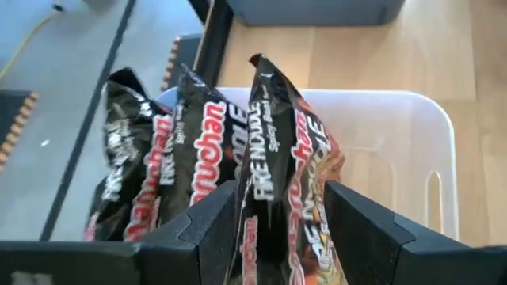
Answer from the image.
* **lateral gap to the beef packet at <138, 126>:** Left by 7.8 centimetres.
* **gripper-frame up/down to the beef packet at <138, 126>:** Up by 1.6 centimetres.
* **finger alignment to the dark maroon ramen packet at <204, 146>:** Left by 3.8 centimetres, up by 0.7 centimetres.
